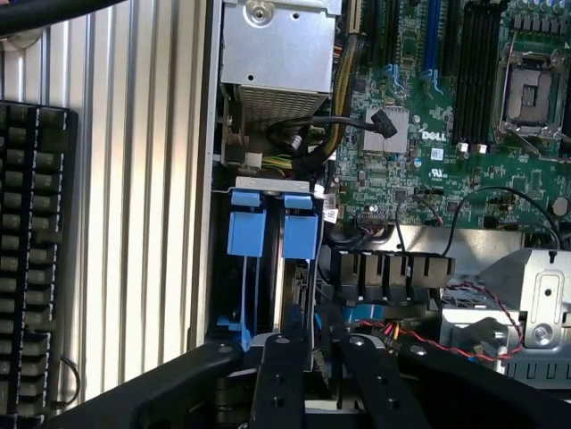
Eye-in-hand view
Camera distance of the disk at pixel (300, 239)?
8.6 inches
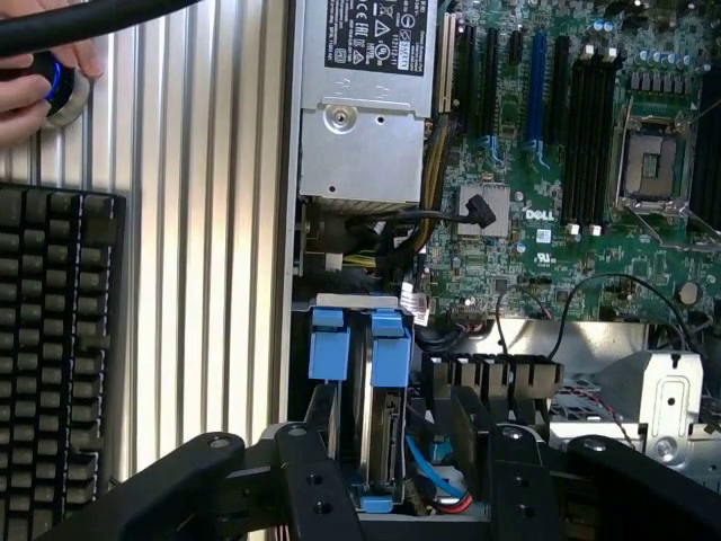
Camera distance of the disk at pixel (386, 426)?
10.2 inches
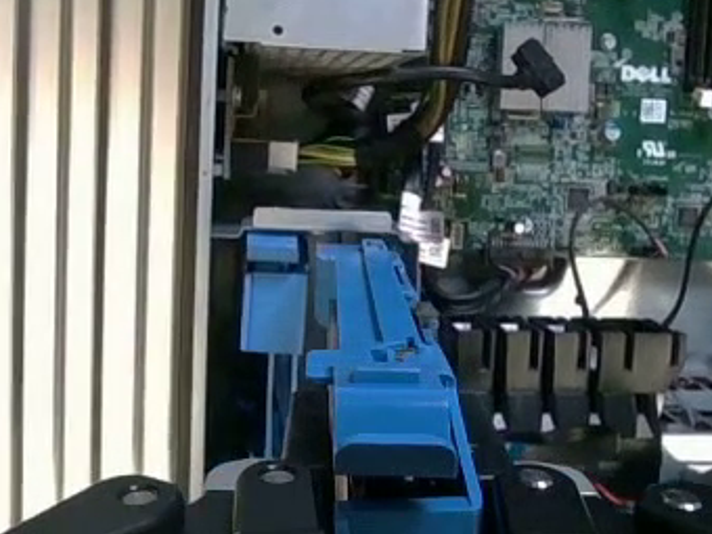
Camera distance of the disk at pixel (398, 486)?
4.6 inches
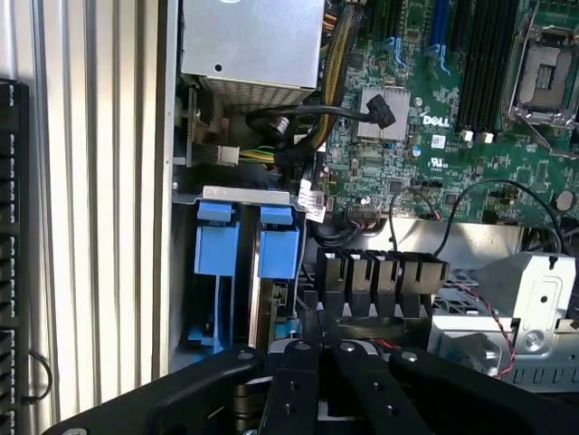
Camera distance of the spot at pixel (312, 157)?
11.0 inches
